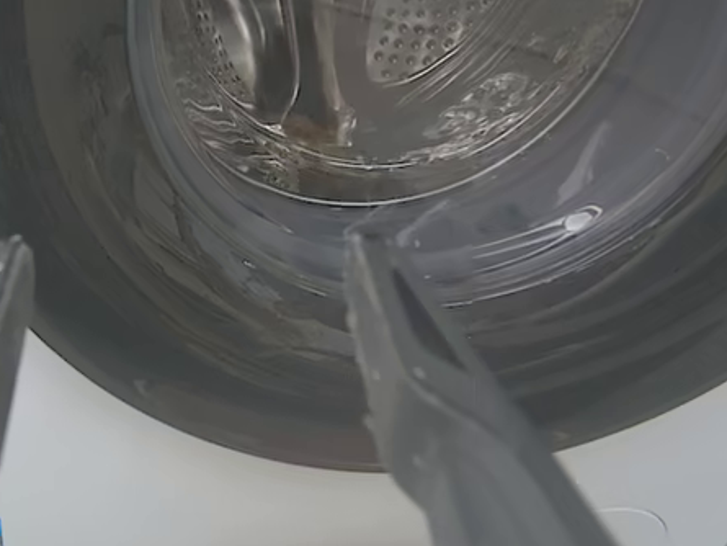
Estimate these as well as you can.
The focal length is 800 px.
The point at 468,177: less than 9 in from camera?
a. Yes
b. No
b
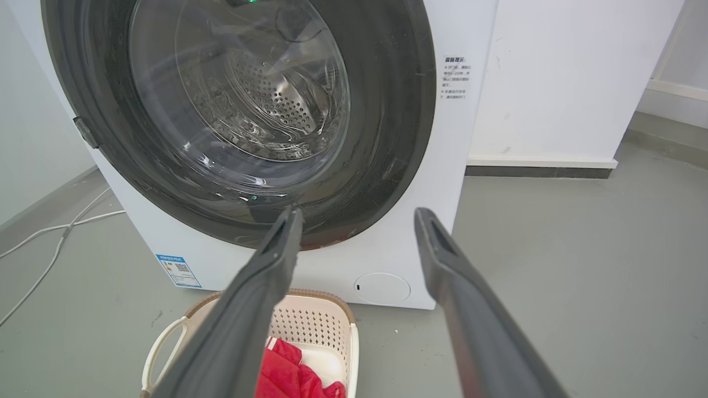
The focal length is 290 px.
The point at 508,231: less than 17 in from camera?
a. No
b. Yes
a
